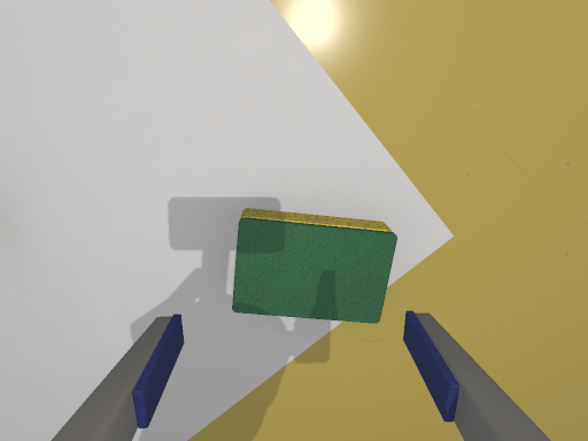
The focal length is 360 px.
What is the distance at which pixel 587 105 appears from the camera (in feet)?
0.785

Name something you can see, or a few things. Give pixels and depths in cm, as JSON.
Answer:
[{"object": "sponge", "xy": [311, 265], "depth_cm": 23.2}]

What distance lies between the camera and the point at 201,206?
0.812 ft

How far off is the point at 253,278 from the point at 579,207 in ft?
0.779

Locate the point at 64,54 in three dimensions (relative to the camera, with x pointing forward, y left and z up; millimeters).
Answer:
(216, 137, 99)

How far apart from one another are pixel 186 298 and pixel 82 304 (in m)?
0.076

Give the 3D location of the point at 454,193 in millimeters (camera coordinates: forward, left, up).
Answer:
(253, -112, 19)

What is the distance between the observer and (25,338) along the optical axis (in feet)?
0.891

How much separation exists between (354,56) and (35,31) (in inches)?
7.46

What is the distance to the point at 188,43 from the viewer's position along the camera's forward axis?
21.8 cm

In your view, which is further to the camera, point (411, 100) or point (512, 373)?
point (512, 373)

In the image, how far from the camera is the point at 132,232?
9.88 inches

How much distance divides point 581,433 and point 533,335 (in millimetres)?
123

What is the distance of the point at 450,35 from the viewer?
0.223 meters

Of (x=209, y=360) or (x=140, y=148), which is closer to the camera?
(x=140, y=148)

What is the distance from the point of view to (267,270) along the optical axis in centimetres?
23.2

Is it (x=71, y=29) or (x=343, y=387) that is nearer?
(x=71, y=29)

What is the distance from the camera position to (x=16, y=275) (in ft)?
0.841
